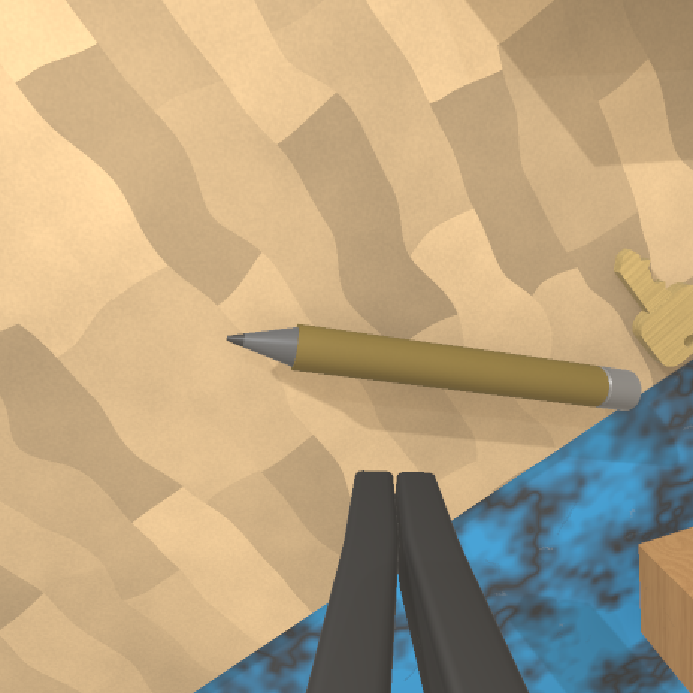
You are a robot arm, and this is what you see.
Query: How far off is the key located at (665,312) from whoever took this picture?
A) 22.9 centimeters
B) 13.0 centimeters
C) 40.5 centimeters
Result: B
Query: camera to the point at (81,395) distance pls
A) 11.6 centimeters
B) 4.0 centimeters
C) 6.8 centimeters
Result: A
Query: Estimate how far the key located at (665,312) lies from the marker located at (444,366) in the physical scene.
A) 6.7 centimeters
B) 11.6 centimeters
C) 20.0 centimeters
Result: A
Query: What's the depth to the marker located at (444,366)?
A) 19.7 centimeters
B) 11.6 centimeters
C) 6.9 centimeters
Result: B
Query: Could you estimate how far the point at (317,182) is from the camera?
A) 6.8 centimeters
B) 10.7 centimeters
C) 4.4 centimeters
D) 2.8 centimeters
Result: B
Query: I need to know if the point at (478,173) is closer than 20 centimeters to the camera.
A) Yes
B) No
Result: A
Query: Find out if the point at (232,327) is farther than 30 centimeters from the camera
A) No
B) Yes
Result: A
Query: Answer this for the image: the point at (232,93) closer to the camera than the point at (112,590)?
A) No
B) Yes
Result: B
